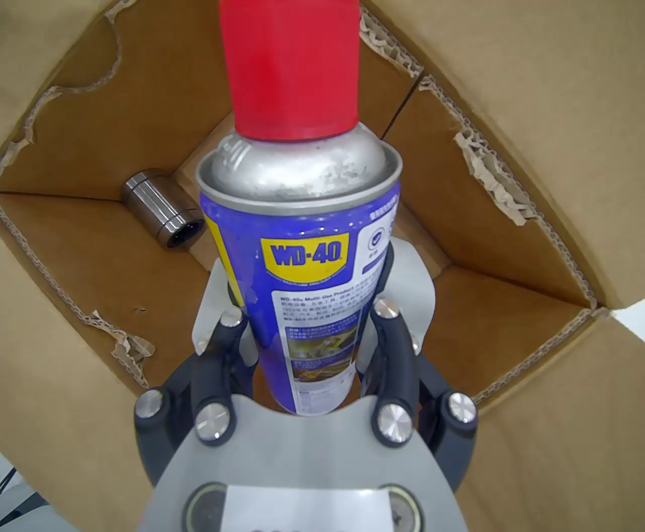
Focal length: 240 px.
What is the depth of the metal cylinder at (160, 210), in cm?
23.6
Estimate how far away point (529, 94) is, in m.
0.088
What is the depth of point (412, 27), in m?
0.093
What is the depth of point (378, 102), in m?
0.131
